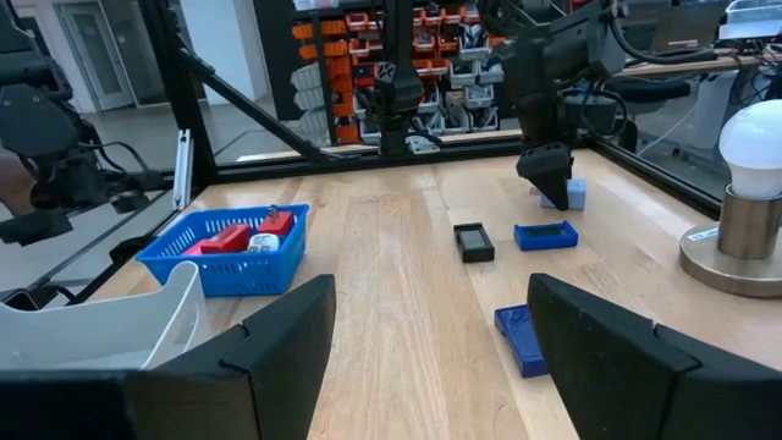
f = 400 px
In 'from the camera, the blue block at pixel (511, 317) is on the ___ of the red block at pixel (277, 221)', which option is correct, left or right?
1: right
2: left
1
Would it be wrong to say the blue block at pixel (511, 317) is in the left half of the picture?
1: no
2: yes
2
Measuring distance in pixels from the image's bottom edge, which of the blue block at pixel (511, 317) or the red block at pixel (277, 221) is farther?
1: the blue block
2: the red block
2
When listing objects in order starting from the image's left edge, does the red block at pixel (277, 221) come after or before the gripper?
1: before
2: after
1
